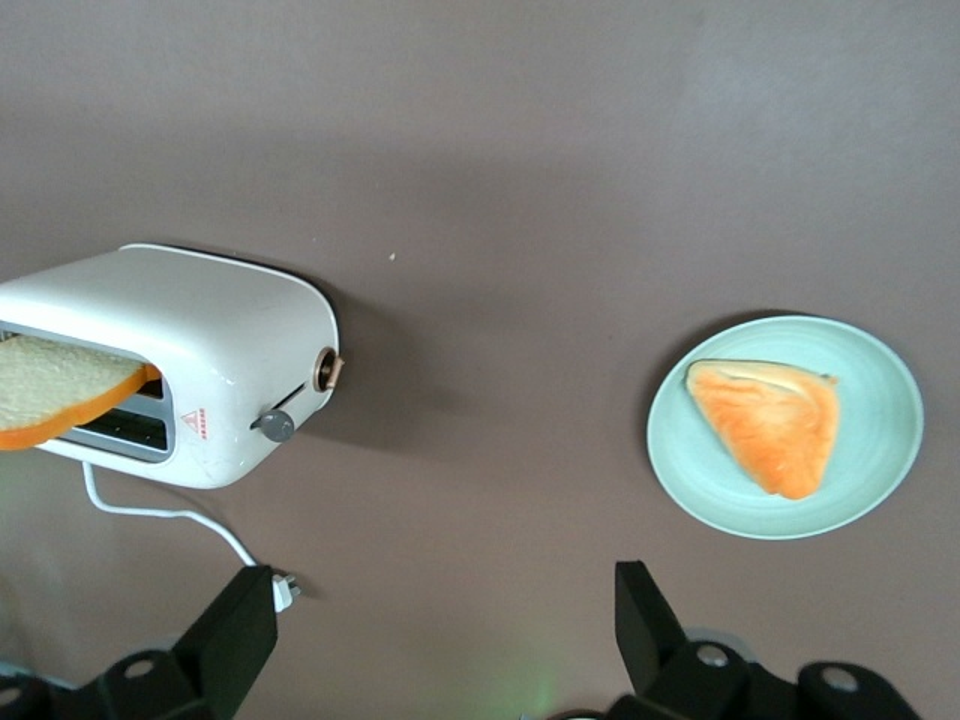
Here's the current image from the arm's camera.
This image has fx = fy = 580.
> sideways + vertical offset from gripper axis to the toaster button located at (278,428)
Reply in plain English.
To line the gripper up with the toaster button located at (278,428) in its own frame, it should move 13.5 cm left and 2.4 cm down.
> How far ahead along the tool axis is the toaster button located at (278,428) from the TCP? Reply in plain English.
Roughly 24.0 cm.
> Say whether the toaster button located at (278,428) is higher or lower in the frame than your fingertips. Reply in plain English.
In the frame, the toaster button located at (278,428) appears higher than the fingertips.
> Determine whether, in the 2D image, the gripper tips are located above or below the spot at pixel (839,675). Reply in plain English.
In the 2D image, the gripper tips are above the spot at pixel (839,675).
